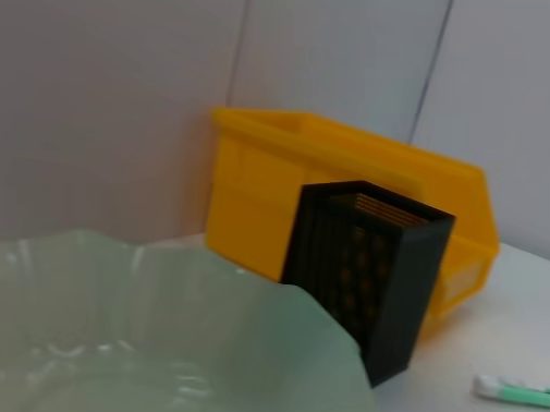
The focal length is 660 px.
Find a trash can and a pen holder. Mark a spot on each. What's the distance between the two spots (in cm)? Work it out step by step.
Trash can: at (264, 192), depth ≈ 51.8 cm
Pen holder: at (366, 280), depth ≈ 37.6 cm
Gap across the image ≈ 8.7 cm
Depth gap = 51.8 − 37.6 = 14.2 cm
Total distance = √(gap across the image² + depth gap²) = √(8.7² + 14.2²) = 16.7 cm
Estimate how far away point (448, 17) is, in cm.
86.6
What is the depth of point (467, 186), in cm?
56.0
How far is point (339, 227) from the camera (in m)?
0.382
